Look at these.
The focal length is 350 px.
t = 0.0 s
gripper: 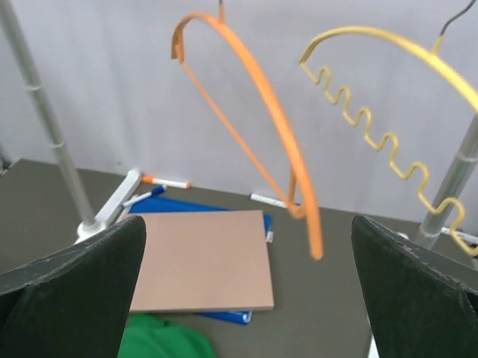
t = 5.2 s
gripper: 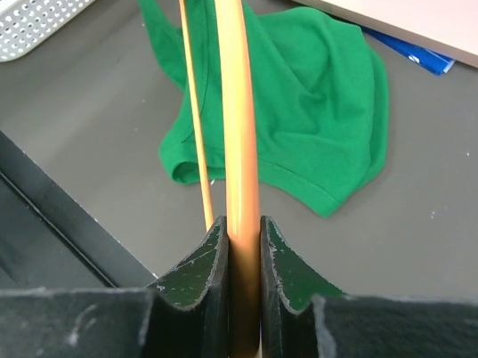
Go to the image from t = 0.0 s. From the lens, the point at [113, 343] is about 12 cm away.
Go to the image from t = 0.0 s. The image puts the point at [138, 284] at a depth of 63 cm.
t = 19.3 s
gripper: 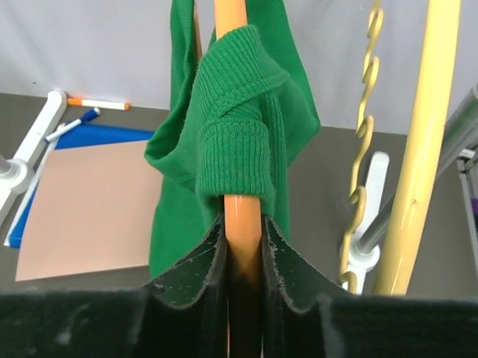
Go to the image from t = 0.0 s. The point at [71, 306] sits 9 cm from the camera.
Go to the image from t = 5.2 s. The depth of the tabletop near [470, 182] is 37 cm.
